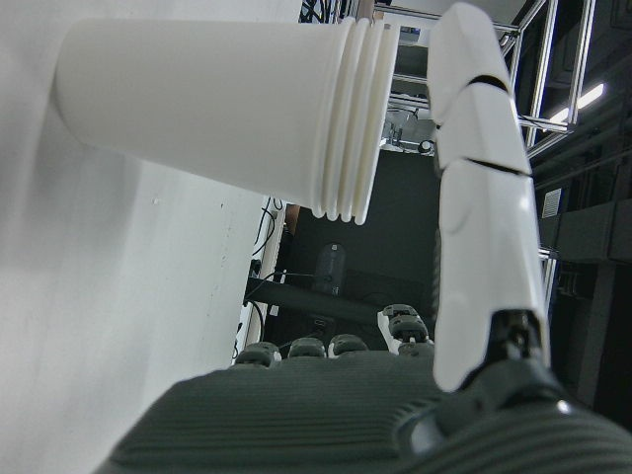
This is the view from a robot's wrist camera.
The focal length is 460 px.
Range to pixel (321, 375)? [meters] 0.122
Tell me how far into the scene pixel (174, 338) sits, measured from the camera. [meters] 0.348
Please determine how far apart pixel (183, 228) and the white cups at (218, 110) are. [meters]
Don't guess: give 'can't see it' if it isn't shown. 0.182
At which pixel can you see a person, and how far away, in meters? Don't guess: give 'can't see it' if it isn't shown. can't see it
